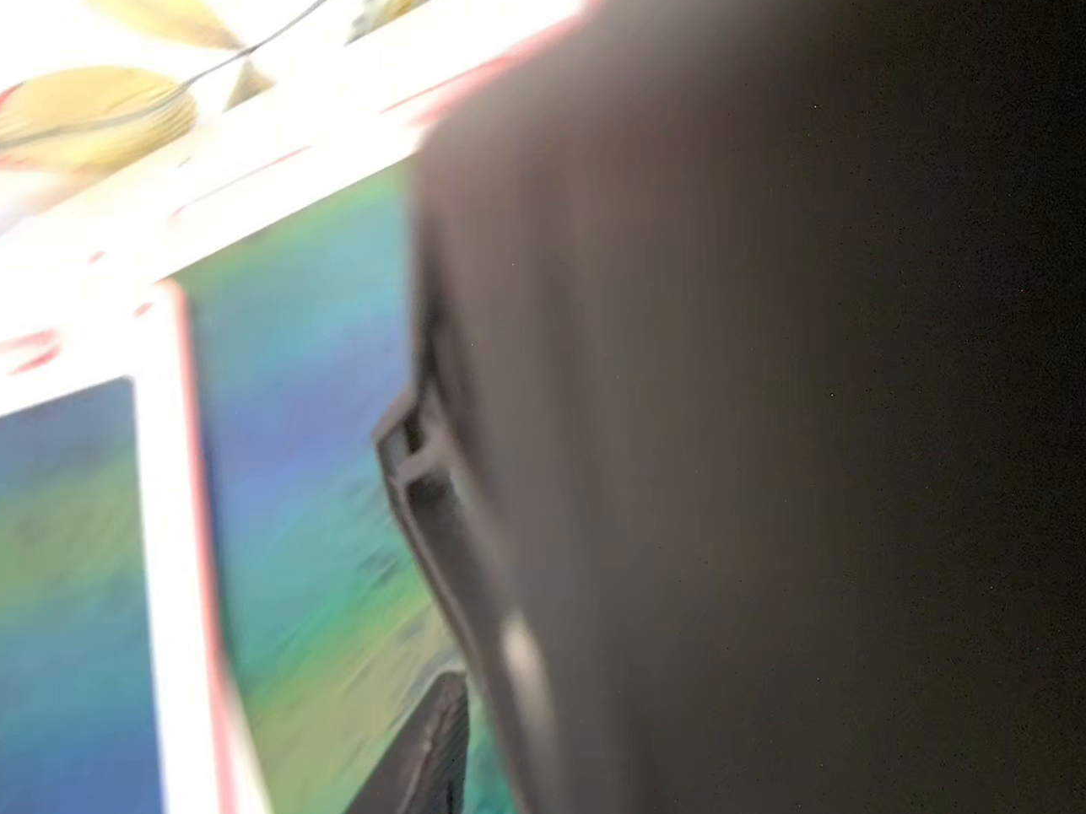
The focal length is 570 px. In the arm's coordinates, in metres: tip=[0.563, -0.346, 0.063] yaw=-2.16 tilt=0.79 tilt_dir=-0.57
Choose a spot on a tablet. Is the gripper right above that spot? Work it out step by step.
Tablet: pixel (12, 726)
Where the gripper would land: (597, 649)
Gap right in the image ≈ -0.140 m
Gap up in the image ≈ -0.017 m
Image right, in the arm's axes = (cos(yaw), sin(yaw)) = (cos(-2.16), sin(-2.16)) = (-0.556, -0.831)
Image up, in the arm's axes = (-sin(yaw), cos(yaw)) = (0.831, -0.556)
Move = gap right * image right + gap up * image up = -0.140 * (-0.556, -0.831) + (-0.017) * (0.831, -0.556) = (0.064, 0.126) m
New position = tip + move = (0.563, -0.346) + (0.064, 0.126) = (0.627, -0.220) m
Length of the move = sqrt(0.064^2 + 0.126^2) = 0.141 m
Lined up (within 0.02 m)? 0.141 >= 0.02, so no
